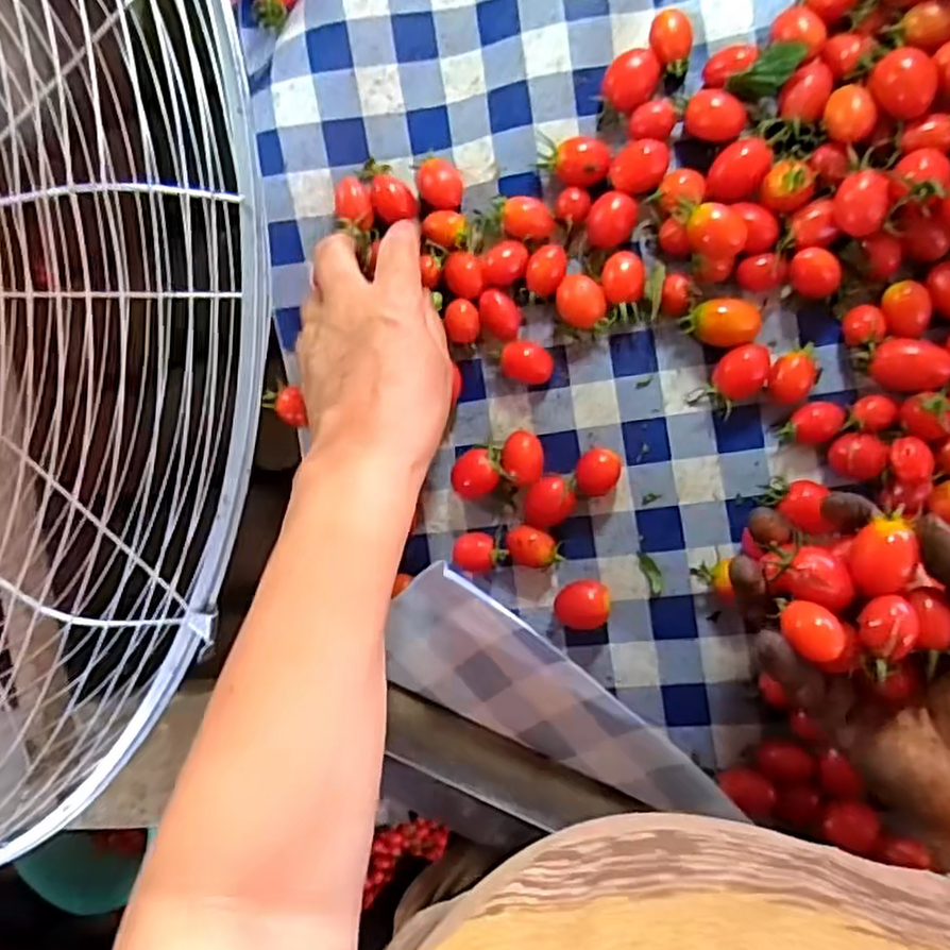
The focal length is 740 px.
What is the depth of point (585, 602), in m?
0.399
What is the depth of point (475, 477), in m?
0.410
